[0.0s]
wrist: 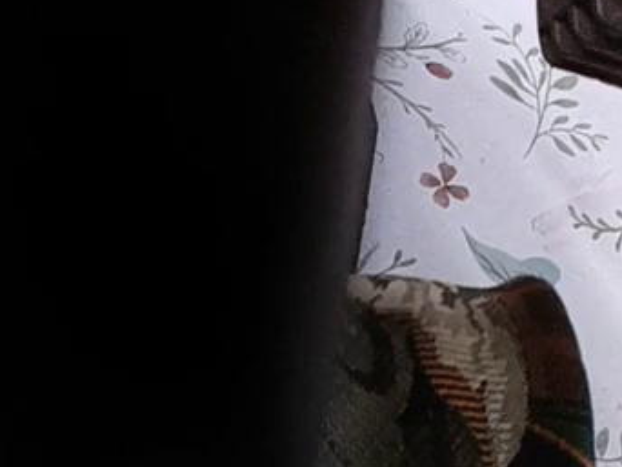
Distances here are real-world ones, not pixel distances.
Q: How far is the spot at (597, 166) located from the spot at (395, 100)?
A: 2.5 inches
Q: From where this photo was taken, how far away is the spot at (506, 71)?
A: 7.0 inches
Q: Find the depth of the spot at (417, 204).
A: 6.1 inches
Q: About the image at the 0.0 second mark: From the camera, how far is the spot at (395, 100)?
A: 6.6 inches
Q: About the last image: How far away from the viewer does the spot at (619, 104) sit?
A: 7.1 inches
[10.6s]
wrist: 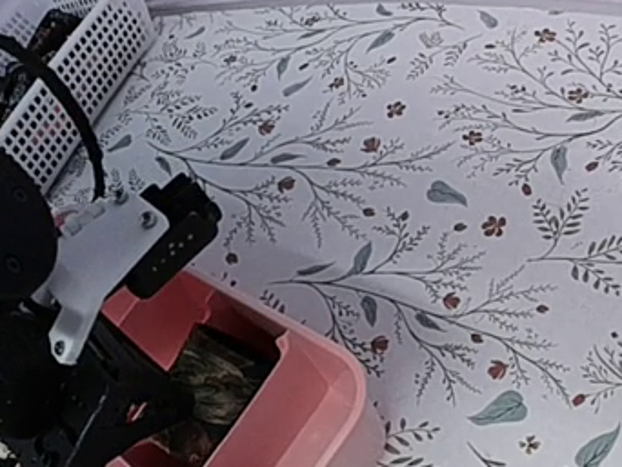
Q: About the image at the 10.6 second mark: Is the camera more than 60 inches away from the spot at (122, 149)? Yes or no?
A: No
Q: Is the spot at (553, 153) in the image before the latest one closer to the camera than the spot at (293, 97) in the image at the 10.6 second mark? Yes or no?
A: Yes
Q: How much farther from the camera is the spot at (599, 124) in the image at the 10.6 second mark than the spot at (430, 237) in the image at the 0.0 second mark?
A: 10.4 inches
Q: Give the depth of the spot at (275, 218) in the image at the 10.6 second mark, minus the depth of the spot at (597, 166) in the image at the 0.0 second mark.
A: 12.2 inches
